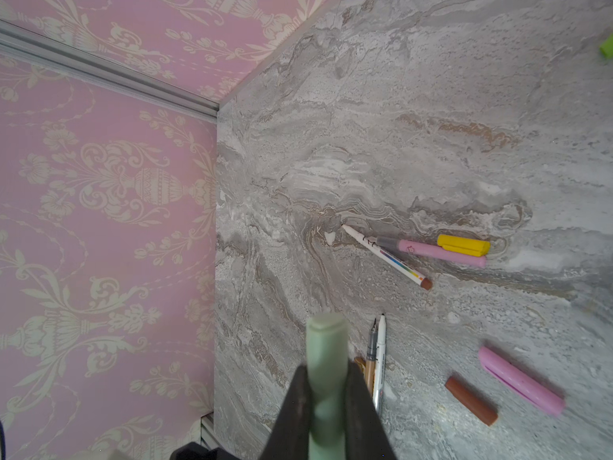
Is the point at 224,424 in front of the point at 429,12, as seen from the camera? No
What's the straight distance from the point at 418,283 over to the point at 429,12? 26.6cm
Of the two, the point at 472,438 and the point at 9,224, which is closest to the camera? The point at 472,438
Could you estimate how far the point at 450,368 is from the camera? 24.3cm
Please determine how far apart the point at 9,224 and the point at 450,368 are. 70.4cm
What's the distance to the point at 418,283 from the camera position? 25.9cm
